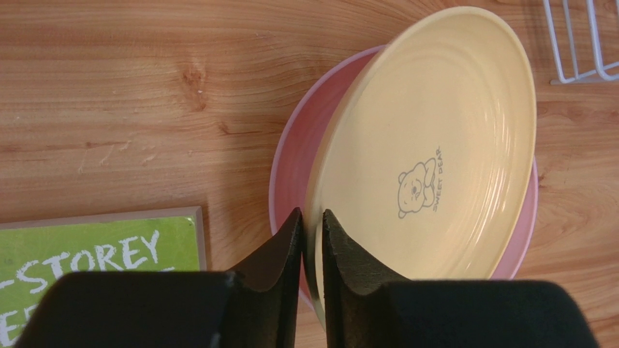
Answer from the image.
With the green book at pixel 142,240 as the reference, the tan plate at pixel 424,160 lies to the right in the picture.
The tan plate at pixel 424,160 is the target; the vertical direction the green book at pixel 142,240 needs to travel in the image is up.
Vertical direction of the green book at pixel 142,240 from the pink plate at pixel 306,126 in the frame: down
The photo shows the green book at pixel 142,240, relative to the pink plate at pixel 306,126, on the left.
